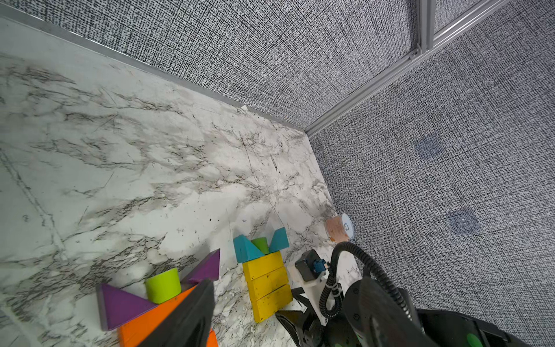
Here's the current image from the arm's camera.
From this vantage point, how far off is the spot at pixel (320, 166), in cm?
~80.6 centimeters
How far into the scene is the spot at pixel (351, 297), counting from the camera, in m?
~0.208 meters
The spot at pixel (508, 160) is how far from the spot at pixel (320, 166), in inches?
~20.8 inches
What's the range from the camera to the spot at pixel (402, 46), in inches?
~23.1 inches
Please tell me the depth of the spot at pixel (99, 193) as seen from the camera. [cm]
~22.7 centimeters
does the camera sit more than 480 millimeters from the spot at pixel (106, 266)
no
